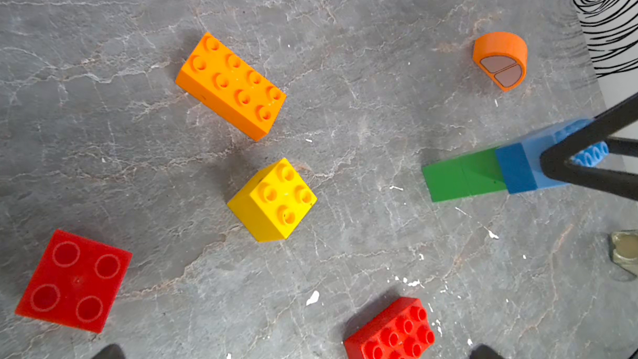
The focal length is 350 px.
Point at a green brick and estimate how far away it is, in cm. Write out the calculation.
Location: (464, 176)
Opposite edges: (459, 157), (468, 196)
Span in the image = sqrt((468 - 459)**2 + (196 - 157)**2) = 40 px
Real span ~ 3.1 cm
Depth = focal length * real span / span in the image = 350 * 3.1 / 40 = 27.1 cm
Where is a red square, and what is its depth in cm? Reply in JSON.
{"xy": [73, 288], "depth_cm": 14.0}
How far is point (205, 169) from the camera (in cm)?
21.8
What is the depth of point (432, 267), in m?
0.300
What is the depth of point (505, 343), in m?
0.328
